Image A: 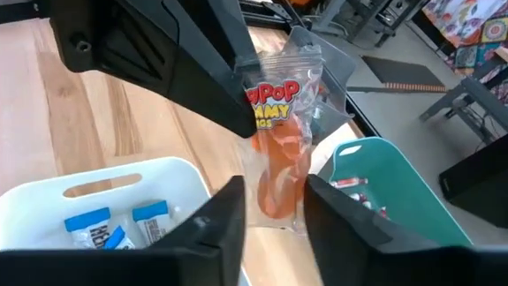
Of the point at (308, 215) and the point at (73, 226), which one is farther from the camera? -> point at (73, 226)
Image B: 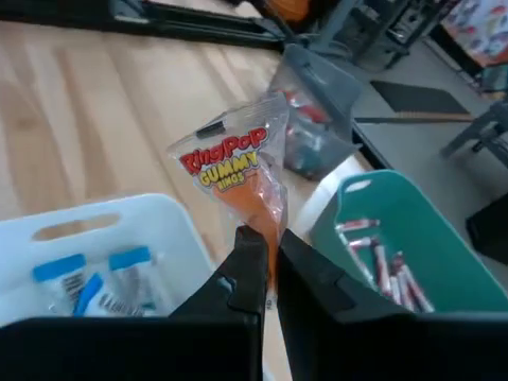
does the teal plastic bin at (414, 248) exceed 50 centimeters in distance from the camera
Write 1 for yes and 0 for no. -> 0
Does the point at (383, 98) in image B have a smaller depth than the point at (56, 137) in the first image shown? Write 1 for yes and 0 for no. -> 0
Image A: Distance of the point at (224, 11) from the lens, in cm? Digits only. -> 10.1
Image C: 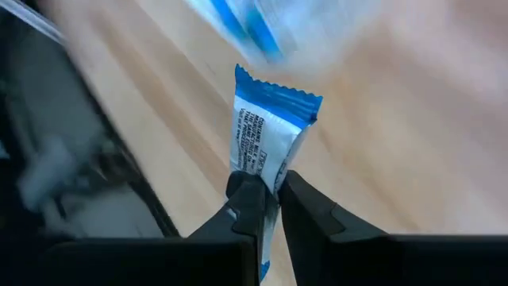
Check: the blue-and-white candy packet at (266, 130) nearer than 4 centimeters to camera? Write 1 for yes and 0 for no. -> 0
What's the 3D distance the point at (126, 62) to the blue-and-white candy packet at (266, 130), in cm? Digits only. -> 30.5
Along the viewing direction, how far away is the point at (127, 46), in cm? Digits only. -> 33.2
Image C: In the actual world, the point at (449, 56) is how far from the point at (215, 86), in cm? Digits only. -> 19.3
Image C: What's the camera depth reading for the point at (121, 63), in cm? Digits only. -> 33.6
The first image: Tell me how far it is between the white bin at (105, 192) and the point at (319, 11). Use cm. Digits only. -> 328.0
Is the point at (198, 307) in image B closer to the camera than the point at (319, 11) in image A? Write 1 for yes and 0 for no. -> 1
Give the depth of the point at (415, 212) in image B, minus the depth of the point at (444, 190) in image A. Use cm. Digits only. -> -173.6
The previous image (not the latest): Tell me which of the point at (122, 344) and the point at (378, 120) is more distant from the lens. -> point at (378, 120)
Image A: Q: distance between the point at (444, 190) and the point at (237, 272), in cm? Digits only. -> 255.9
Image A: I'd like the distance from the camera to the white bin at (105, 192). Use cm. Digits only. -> 23.1
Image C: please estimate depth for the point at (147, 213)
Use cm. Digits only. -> 30.3
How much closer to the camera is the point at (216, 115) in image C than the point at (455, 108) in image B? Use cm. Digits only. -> 337.8
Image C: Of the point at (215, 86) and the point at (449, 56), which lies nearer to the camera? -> point at (449, 56)
